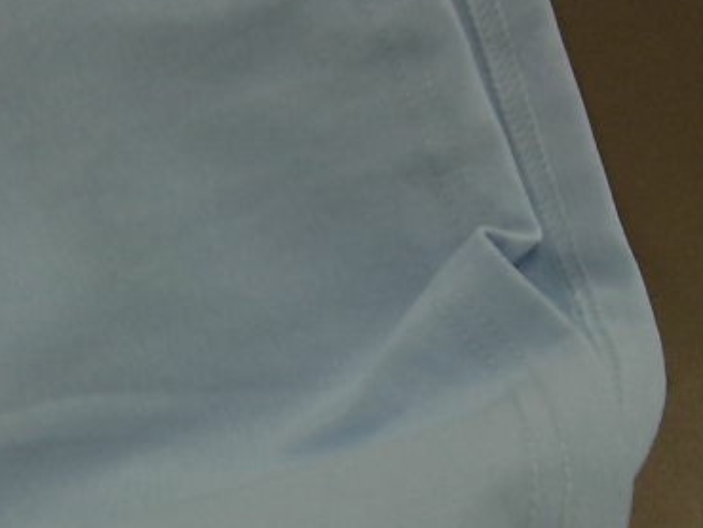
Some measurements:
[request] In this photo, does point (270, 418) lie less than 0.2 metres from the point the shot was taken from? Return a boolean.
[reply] False
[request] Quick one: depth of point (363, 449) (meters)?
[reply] Roughly 0.226 metres.
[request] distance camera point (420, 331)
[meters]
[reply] I'd say 0.236 metres.
